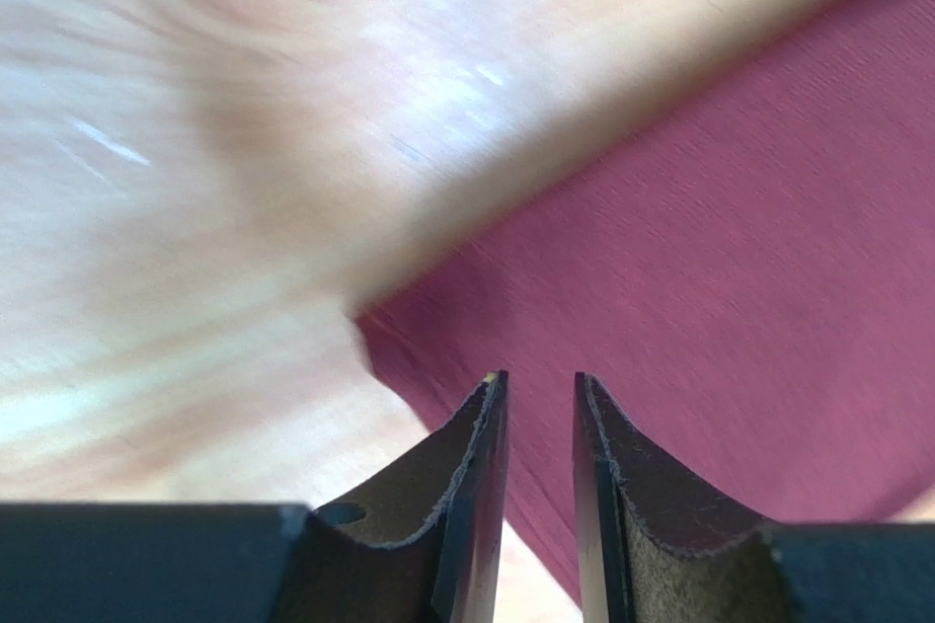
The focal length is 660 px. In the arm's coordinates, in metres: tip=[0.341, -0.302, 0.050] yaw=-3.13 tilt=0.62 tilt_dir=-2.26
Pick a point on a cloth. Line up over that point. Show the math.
Cloth: pixel (784, 267)
Going straight down, the gripper lands at: (485, 325)
Gap right in the image ≈ 0.105 m
Gap up in the image ≈ 0.002 m
Image right, in the arm's axes = (cos(yaw), sin(yaw)) = (cos(-3.13), sin(-3.13)) = (-1.000, -0.012)
Image up, in the arm's axes = (-sin(yaw), cos(yaw)) = (0.012, -1.000)
Move = gap right · image right + gap up · image up = 0.105 · (-1.000, -0.012) + 0.002 · (0.012, -1.000) = (-0.105, -0.003) m
Goal = tip + move = (0.341, -0.302) + (-0.105, -0.003) = (0.236, -0.305) m
Length of the move = √((-0.105)² + (-0.003)²) = 0.105 m
Lined up before moving (within 0.02 m)? 0.105 ≥ 0.02, so no
